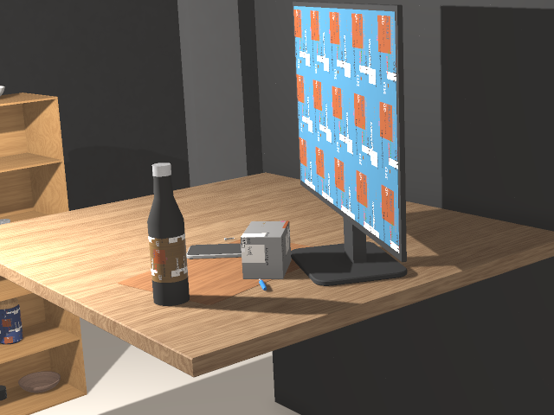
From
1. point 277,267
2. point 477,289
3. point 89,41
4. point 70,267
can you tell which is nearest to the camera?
point 277,267

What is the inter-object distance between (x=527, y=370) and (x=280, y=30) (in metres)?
1.061

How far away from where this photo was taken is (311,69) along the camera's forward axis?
6.047 ft

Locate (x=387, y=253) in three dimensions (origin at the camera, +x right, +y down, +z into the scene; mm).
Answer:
(204, 86, 1775)

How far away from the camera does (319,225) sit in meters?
2.048

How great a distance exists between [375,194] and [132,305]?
1.445ft

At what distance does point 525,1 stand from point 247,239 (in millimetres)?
731

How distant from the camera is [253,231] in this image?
1.715 meters

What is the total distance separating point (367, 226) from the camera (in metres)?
1.589

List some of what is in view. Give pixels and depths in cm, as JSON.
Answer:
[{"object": "bottle", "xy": [167, 242], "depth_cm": 154.9}, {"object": "box", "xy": [266, 250], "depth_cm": 167.8}]

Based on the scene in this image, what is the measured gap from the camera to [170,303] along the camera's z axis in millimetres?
1573

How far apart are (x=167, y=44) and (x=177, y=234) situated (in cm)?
334.4

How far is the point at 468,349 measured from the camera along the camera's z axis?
215.5 cm

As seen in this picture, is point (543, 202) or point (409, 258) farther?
point (543, 202)

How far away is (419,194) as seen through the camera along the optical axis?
7.185 ft

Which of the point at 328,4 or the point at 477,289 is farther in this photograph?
the point at 477,289

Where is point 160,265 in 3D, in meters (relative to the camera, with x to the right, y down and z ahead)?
(-0.189, 0.095, 1.560)

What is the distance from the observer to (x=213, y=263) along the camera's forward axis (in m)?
1.803
